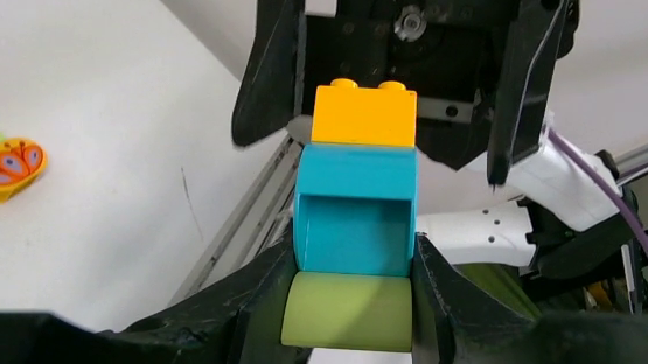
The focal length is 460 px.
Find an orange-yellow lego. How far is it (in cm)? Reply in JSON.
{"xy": [364, 114], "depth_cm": 13.8}
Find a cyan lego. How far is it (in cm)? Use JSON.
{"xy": [355, 204], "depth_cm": 12.9}
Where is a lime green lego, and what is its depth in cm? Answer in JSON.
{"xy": [349, 311], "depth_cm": 11.7}
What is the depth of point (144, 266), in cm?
48.2
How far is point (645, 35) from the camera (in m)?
0.593
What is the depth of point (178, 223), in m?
0.535
